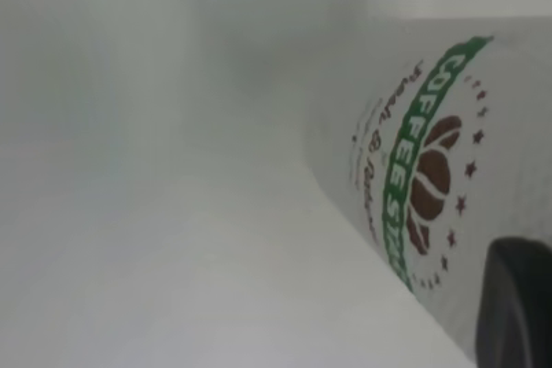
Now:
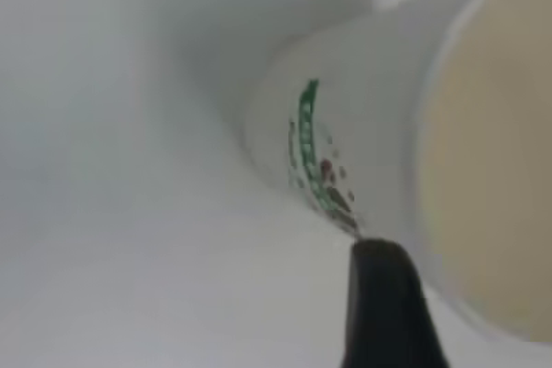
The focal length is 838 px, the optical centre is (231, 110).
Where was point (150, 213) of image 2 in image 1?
[230, 160]
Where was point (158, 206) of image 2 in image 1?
[238, 154]
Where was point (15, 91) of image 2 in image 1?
[116, 45]
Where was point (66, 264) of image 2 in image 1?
[155, 199]
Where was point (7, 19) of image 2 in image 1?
out of view
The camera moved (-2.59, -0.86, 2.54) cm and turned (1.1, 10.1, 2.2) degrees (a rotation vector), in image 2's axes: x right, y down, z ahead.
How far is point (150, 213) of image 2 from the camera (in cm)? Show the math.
Same point in image 1: (230, 160)
Lens distortion: small
Without the rotation = (230, 160) rotated by (-1.1, -10.1, -2.2) degrees = (83, 180)
Shift in x = 83 - 150 = -67 px
Pixels from centre = 83 - 231 = -148 px
Depth = (focal length * move right - pixels from centre * move ahead) / shift = (838 * (-2.59) - (-148) * 2.54) / (-67) = (-2170.42 - (-375.92)) / (-67) = -1794.5 / (-67) = 26.8 cm
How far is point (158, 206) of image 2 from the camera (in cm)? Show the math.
Same point in image 1: (238, 154)
Lens distortion: small
Without the rotation = (238, 154) rotated by (-1.1, -10.1, -2.2) degrees = (91, 173)
Shift in x = 91 - 158 = -67 px
Pixels from centre = 91 - 231 = -140 px
Depth = (focal length * move right - pixels from centre * move ahead) / shift = (838 * (-2.59) - (-140) * 2.54) / (-67) = (-2170.42 - (-355.6)) / (-67) = -1814.82 / (-67) = 27.1 cm
